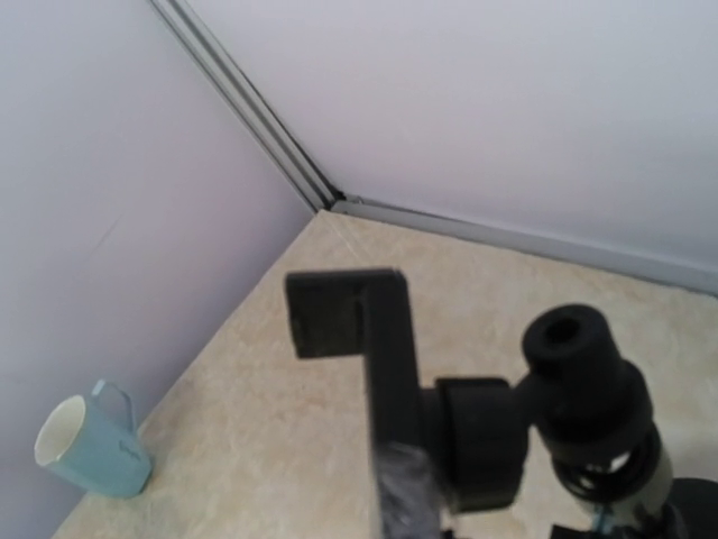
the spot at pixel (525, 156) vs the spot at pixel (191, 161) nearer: The spot at pixel (525, 156).
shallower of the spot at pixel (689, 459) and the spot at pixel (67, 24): The spot at pixel (689, 459).
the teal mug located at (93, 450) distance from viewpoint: 21.1 inches.
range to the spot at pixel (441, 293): 21.8 inches.
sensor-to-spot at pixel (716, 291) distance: 15.8 inches.
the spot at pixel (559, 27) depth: 13.6 inches.
